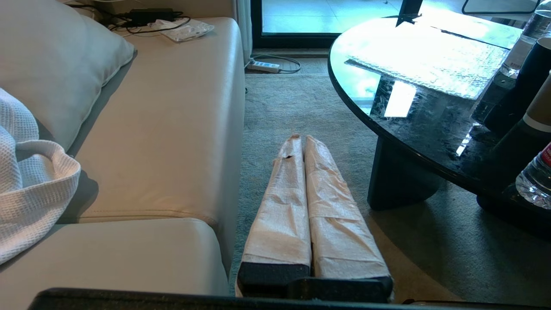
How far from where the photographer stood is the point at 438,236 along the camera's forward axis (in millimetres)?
835

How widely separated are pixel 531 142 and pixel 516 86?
19.7 centimetres

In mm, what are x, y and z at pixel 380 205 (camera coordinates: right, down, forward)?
(333, 139, 876)

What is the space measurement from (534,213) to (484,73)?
42.1 centimetres

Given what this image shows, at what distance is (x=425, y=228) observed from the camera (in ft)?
2.803

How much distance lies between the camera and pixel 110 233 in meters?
0.362

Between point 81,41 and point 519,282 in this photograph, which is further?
point 519,282

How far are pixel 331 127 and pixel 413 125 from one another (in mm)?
703

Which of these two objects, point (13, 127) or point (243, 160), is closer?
point (13, 127)

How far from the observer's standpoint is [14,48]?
1.379 feet

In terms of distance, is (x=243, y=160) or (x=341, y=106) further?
(x=341, y=106)

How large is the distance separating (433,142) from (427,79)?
0.755ft

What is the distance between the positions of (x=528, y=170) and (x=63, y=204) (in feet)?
2.084

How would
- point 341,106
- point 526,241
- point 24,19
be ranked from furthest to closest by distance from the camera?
point 341,106
point 526,241
point 24,19

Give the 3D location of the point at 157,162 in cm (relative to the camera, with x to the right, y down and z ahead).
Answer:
(-18.7, 0.3, 45.0)

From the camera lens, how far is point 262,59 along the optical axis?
5.575 ft

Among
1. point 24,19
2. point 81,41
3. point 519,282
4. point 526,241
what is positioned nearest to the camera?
point 24,19

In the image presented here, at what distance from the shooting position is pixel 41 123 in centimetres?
41.1

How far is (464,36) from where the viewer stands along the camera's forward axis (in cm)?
82.9

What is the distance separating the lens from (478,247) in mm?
810

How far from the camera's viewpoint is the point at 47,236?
0.356m

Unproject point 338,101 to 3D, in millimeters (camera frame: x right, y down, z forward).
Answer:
(311, -289, 1358)

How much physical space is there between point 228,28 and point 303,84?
2.251 feet
